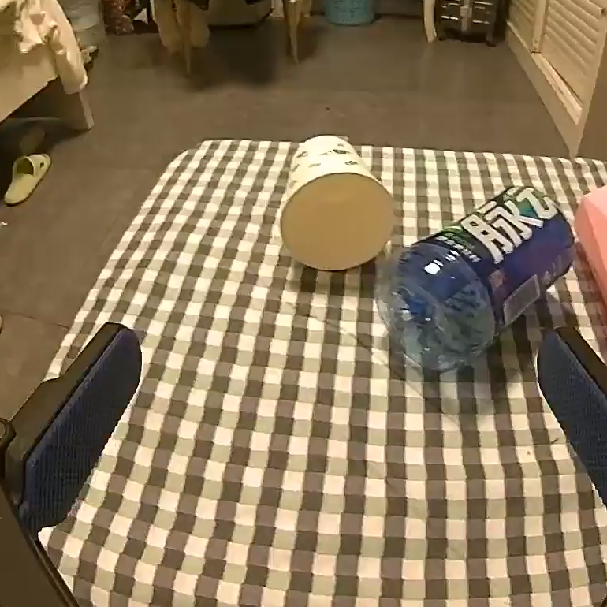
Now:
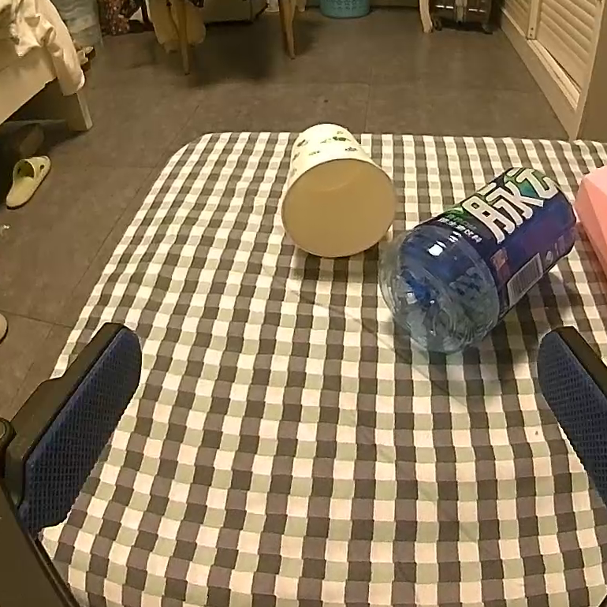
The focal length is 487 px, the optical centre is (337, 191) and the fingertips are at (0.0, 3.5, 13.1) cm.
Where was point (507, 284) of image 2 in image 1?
[503, 304]
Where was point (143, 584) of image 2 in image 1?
[131, 591]
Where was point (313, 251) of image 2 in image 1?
[310, 263]
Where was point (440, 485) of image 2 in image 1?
[430, 502]
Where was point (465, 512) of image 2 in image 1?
[454, 530]
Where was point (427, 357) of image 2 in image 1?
[421, 374]
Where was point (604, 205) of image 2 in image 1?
[603, 226]
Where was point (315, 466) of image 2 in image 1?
[306, 479]
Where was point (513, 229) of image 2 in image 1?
[511, 249]
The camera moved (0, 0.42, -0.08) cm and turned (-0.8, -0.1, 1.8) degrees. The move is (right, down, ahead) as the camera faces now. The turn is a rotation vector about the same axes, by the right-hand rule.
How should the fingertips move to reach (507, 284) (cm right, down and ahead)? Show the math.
In image 1: (503, 304)
Lens distortion: too large to triangulate
Depth by eye ~ 22.8 cm
Right of the camera ~ 8.4 cm
Down from the camera ~ 4.6 cm
Offset = (right, down, depth) - fingertips = (8.4, 4.6, 22.8) - (0.0, 3.5, 13.1) = (8.4, 1.1, 9.7) cm
Between the fingers? no
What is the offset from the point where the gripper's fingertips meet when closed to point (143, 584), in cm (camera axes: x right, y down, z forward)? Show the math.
In image 1: (131, 591)
Lens distortion: too large to triangulate
Depth by eye ~ 14.5 cm
Right of the camera ~ -8.3 cm
Down from the camera ~ 16.9 cm
Offset = (right, down, depth) - fingertips = (-8.3, 16.9, 14.5) - (0.0, 3.5, 13.1) = (-8.3, 13.4, 1.4) cm
Between the fingers? no
